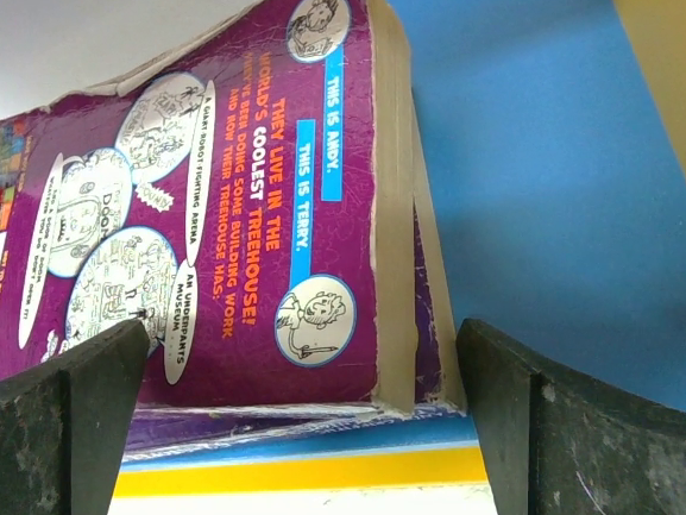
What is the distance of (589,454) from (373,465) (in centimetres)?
23.1

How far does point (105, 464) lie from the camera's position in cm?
11.8

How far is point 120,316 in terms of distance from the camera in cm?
15.9

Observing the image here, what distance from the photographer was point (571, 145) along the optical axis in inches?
6.53

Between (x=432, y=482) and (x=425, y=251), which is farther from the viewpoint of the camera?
(x=432, y=482)

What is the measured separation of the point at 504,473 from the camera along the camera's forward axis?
116 millimetres

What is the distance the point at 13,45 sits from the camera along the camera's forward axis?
1.256 feet

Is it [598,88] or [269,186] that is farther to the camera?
[598,88]

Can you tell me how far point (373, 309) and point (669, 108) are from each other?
0.105 metres

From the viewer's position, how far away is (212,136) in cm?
16.5

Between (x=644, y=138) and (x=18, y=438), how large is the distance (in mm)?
174

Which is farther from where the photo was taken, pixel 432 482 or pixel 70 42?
pixel 70 42

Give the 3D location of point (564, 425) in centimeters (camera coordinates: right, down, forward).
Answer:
(3.7, 2.8, 8.7)

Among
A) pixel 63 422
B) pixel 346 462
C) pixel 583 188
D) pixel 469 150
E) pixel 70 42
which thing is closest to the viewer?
pixel 63 422

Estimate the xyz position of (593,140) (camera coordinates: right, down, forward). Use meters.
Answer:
(0.078, -0.036, 0.163)

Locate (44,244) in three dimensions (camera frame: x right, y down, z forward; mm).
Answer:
(-114, -5, 191)

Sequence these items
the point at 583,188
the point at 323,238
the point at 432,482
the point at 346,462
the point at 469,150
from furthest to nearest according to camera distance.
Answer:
the point at 346,462
the point at 432,482
the point at 469,150
the point at 583,188
the point at 323,238

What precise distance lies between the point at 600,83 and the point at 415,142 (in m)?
0.061

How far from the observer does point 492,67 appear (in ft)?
0.633

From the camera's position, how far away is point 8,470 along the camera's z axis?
81 mm

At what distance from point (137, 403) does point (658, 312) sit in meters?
0.143

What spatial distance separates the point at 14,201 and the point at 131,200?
75 millimetres

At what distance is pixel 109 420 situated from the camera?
12.1 cm
